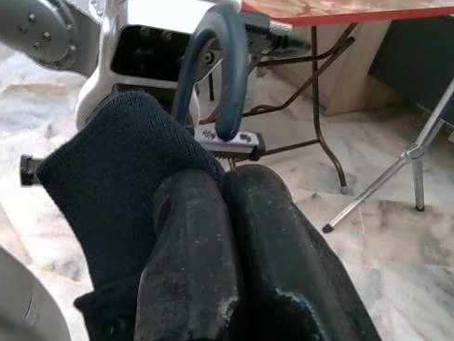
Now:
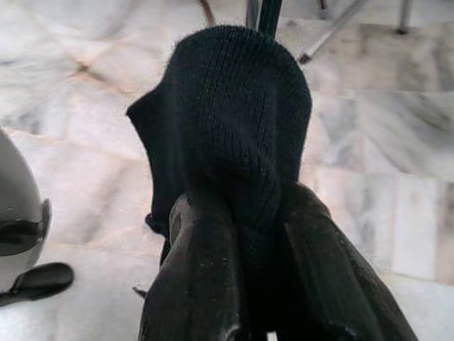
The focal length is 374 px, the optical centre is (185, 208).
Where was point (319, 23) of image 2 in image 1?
[340, 197]
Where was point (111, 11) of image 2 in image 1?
hidden
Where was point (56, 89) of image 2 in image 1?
hidden
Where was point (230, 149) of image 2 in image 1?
moved
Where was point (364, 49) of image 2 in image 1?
[384, 222]
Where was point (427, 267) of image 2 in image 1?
out of view
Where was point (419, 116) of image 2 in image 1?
[447, 291]
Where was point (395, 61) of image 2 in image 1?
[416, 235]
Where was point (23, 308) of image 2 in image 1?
out of view
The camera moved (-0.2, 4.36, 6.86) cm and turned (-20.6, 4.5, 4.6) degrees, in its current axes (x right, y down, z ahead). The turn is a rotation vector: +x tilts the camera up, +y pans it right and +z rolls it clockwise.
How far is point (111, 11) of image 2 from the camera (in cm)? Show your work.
Match in image 1: hidden, so can't triangulate
Depth by eye ≈ 111.2 cm
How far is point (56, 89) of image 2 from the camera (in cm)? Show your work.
Match in image 1: hidden, so can't triangulate
Depth by eye ≈ 97.0 cm
